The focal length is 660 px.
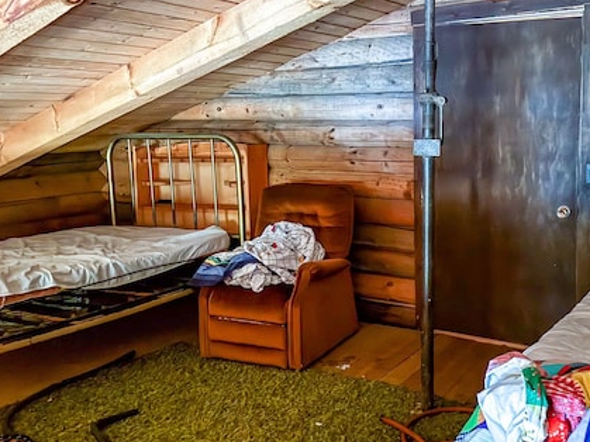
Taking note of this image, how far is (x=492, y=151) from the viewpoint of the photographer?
3.69 metres

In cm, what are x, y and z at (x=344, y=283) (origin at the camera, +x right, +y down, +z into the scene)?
(30, 38, 396)

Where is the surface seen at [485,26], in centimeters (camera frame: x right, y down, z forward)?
(107, -110, 361)

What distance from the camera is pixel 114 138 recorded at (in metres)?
4.90

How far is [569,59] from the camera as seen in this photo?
332 centimetres

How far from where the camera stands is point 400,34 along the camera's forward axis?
3.91 meters

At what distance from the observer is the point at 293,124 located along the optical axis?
454cm

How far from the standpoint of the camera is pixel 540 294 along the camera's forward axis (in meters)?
3.63

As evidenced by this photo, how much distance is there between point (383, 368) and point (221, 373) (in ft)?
2.86

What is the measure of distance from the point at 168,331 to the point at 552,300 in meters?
2.41

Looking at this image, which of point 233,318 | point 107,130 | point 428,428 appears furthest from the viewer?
point 107,130

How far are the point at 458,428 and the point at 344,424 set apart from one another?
50 cm

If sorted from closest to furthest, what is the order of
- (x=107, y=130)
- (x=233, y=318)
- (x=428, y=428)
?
(x=428, y=428), (x=233, y=318), (x=107, y=130)

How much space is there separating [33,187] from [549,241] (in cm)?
348

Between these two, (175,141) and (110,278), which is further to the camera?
(175,141)

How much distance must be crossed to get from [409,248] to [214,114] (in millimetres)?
1740

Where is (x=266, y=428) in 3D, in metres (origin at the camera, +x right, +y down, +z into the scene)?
(-0.12, 0.92, 2.96)

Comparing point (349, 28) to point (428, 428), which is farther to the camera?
point (349, 28)

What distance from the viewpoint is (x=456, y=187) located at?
12.7 ft

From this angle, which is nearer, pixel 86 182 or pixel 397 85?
pixel 397 85

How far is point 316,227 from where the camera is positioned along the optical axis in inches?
160

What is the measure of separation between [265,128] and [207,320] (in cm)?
155

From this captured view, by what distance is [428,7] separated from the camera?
2768mm
